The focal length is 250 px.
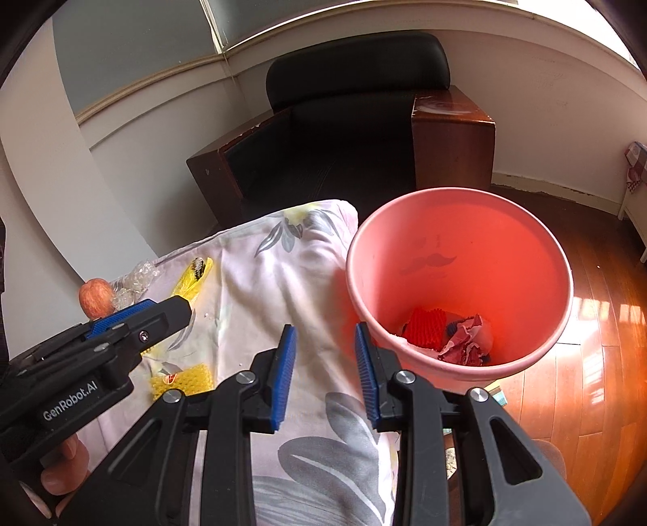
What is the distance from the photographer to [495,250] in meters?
0.266

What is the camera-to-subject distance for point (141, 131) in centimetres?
75.2

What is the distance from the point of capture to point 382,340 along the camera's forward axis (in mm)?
165

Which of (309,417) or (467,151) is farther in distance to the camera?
(467,151)

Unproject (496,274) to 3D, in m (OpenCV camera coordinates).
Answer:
(0.233, 0.010, 0.279)

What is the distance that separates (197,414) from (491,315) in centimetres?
38.8

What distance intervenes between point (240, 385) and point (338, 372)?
0.122 metres

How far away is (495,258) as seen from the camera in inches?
10.66

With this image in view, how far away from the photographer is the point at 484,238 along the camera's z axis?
272 millimetres

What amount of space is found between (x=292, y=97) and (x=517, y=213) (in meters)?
1.046

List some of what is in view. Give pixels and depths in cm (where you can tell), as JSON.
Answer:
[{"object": "pink bin", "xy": [460, 226], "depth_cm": 28.6}, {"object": "wooden floor", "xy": [598, 364]}, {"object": "red net", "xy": [426, 333]}]

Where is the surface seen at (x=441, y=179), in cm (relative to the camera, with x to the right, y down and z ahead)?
(25.8, -19.1, 48.0)

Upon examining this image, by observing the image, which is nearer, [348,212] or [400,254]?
[400,254]

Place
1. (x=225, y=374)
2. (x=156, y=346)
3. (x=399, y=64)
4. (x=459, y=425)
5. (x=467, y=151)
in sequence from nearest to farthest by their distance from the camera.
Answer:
1. (x=459, y=425)
2. (x=225, y=374)
3. (x=156, y=346)
4. (x=467, y=151)
5. (x=399, y=64)

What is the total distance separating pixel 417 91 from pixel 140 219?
1.258 m

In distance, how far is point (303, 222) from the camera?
0.331m

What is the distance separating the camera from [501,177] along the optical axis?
40.07 inches

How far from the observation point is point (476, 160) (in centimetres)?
41.3
